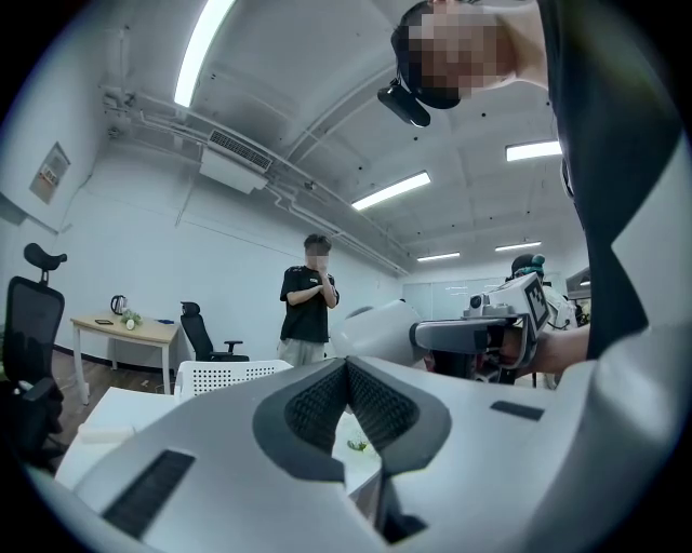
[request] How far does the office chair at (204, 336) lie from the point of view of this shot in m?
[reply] 1.54 meters.
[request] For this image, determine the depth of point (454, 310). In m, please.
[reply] 4.54 meters.
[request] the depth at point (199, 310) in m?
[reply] 1.60 meters.
